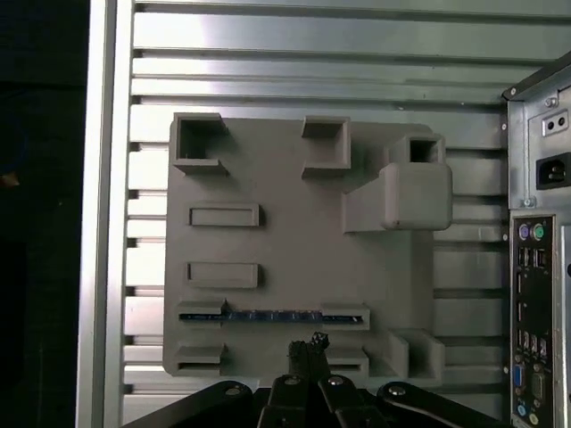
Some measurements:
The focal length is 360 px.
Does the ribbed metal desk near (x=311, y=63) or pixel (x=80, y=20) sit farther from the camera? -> Probably pixel (x=80, y=20).
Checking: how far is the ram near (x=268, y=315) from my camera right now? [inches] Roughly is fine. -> I'd estimate 11in.
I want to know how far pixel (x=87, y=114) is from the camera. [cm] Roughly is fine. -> Close to 29cm.
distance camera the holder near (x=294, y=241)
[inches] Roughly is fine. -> Its depth is about 11in.
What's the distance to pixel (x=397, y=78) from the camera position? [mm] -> Depth: 300mm.
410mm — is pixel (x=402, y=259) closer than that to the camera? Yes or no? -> yes
